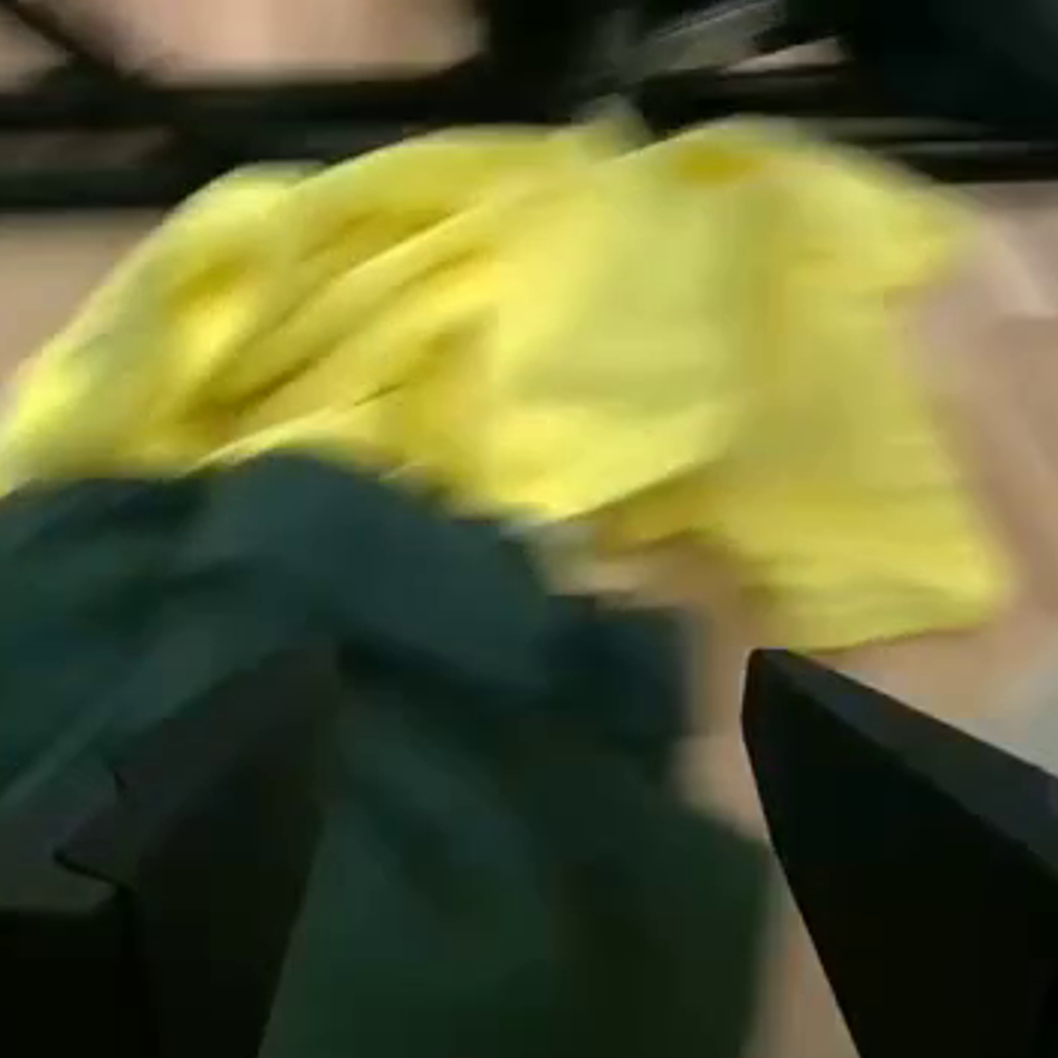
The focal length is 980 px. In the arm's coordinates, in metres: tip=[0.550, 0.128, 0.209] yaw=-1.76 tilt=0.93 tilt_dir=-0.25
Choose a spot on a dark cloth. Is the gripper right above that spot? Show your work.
Dark cloth: at (527, 924)
Going straight down, the gripper lands at: (442, 956)
Gap right in the picture ≈ 0.023 m
Gap up in the picture ≈ 0.009 m
Picture right, in the arm's axes = (cos(yaw), sin(yaw)) = (cos(-1.76), sin(-1.76)) = (-0.188, -0.982)
Picture up, in the arm's axes = (-sin(yaw), cos(yaw)) = (0.982, -0.188)
Move = gap right * picture right + gap up * picture up = 0.023 * (-0.188, -0.982) + 0.009 * (0.982, -0.188) = (0.005, -0.024) m
New position = tip + move = (0.550, 0.128) + (0.005, -0.024) = (0.555, 0.104) m
Distance to move = sqrt(0.005^2 + (-0.024)^2) = 0.025 m
Lined up (within 0.02 m)? 0.025 >= 0.02, so no
